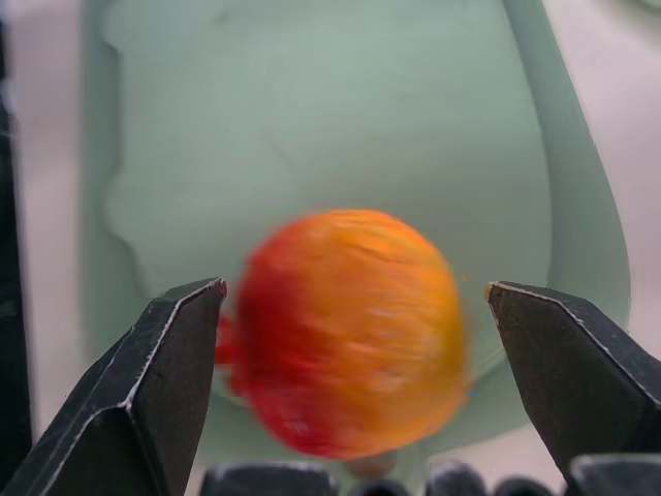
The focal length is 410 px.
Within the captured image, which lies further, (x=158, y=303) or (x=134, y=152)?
(x=134, y=152)

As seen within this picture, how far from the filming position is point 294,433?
0.273 ft

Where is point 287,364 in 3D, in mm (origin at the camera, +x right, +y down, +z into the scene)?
(-8, 24, 84)

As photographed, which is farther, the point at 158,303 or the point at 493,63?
the point at 493,63

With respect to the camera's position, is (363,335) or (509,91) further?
(509,91)

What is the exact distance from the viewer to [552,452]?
7.8cm

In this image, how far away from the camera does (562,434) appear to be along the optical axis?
0.243 ft

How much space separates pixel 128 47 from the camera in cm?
19.0

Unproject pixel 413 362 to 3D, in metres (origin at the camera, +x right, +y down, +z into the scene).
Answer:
(0.018, 0.024, 0.085)

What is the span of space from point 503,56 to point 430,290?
0.428 feet

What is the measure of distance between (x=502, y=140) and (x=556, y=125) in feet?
0.069

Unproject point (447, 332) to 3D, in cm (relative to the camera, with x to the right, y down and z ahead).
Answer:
(2.6, 1.8, 8.8)

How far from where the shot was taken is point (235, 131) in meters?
0.174

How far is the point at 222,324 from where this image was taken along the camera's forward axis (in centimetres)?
9.7

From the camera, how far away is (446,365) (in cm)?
8.8

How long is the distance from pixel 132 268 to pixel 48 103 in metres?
0.097

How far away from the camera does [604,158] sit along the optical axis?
0.152 m

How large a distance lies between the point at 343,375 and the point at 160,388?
0.035 m

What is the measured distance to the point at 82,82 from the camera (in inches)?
7.50

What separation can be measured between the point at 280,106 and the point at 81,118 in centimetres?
9.3

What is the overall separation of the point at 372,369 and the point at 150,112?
0.509 feet
